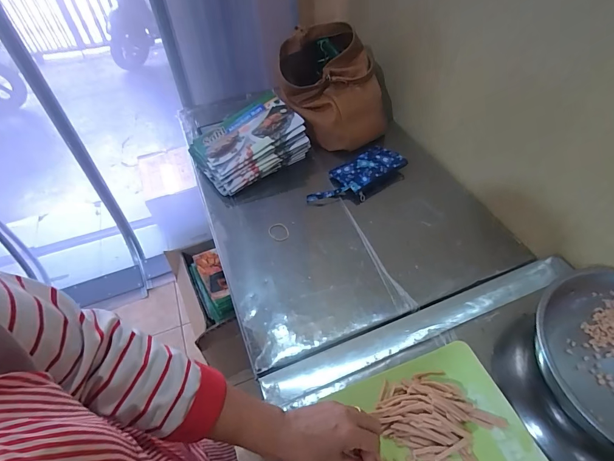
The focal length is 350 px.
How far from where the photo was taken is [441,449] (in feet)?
1.417

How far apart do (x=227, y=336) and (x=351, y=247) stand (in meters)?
0.550

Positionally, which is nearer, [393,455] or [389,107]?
[393,455]

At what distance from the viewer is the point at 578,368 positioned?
50.2 centimetres

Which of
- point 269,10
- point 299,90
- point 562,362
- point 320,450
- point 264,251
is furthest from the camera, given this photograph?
point 269,10

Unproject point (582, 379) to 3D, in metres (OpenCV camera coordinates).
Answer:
(0.391, 0.211, 0.494)

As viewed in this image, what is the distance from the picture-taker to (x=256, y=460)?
105.7cm

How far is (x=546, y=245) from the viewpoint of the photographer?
0.704 m

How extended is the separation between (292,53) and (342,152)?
337 mm

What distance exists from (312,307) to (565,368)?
1.311ft

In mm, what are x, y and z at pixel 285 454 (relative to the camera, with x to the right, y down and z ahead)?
(-23, 240, 374)

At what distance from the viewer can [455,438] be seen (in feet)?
1.408

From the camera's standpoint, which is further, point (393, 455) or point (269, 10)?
point (269, 10)

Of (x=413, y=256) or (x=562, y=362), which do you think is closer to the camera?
(x=562, y=362)

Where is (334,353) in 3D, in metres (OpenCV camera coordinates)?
(0.045, 0.200, 0.568)

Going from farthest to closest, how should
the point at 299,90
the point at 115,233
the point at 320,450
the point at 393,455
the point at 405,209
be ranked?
the point at 115,233 → the point at 299,90 → the point at 405,209 → the point at 393,455 → the point at 320,450

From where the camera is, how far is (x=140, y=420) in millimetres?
333

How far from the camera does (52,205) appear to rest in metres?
2.078

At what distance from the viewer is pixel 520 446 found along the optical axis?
43.1 cm

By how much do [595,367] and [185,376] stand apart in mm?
563

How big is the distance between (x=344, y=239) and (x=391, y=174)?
0.800 ft

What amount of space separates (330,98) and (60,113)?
0.888 meters

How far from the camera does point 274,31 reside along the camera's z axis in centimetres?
116.1
